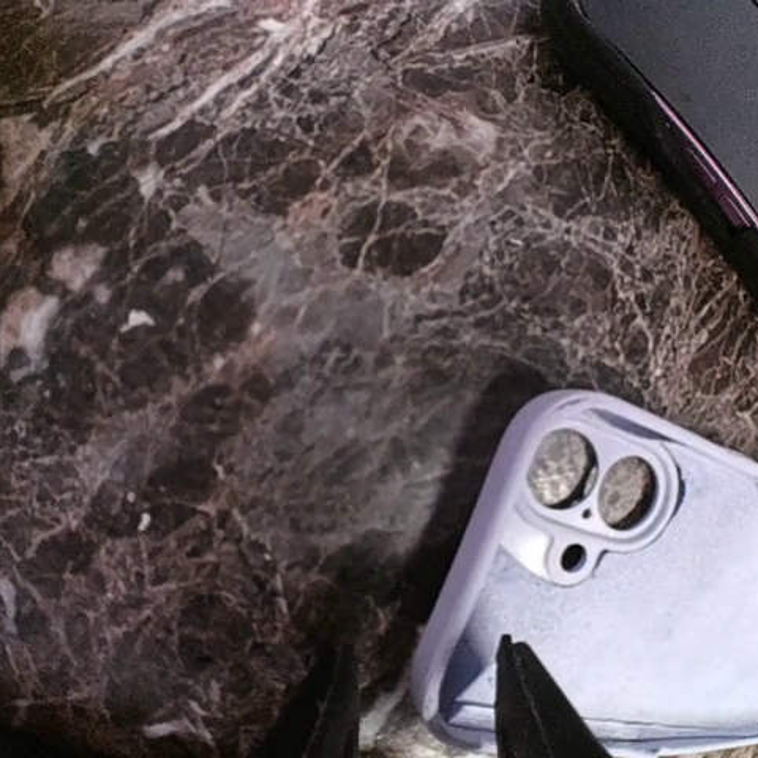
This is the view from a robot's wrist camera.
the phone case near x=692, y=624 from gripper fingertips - 7.3 cm.
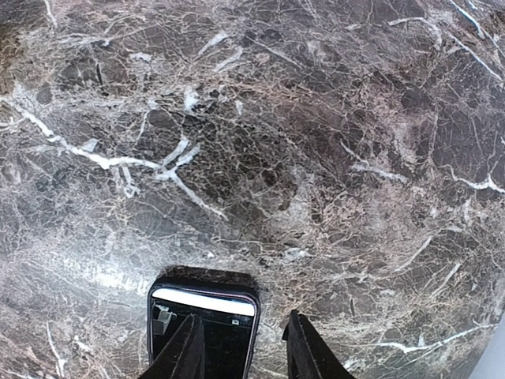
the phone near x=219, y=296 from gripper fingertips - 7.1 cm.
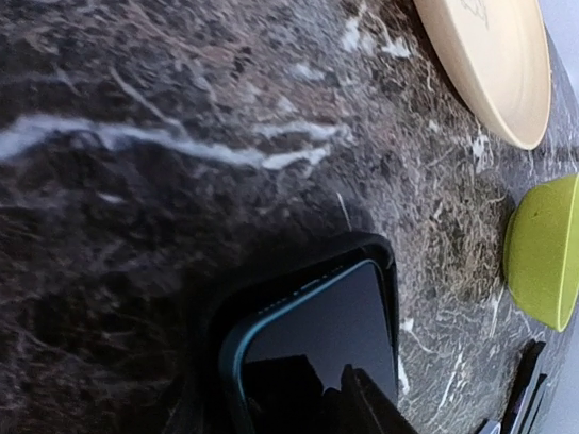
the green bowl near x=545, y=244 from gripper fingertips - 18.7 cm.
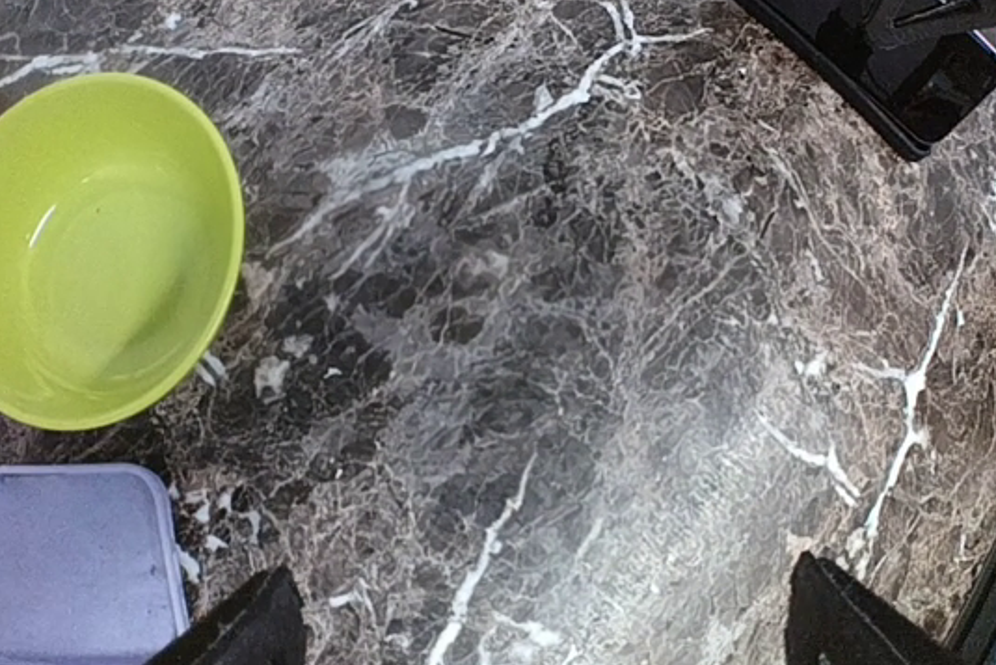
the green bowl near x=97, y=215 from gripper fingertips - 20.3 cm.
